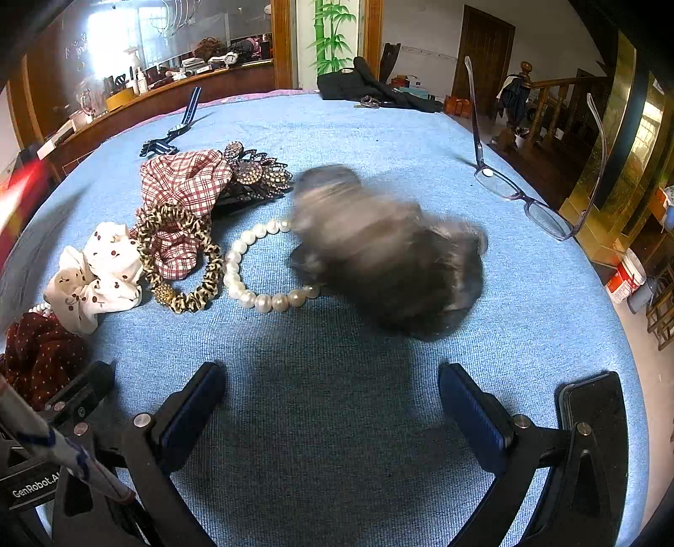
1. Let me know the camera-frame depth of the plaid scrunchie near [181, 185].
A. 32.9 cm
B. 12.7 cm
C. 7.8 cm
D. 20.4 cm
B.
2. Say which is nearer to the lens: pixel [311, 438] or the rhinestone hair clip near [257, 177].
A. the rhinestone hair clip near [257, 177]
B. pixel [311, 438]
B.
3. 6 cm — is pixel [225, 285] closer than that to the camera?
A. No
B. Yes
A.
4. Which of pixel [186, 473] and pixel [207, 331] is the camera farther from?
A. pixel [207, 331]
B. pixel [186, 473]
A.
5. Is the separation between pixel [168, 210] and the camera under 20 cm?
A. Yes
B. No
A.
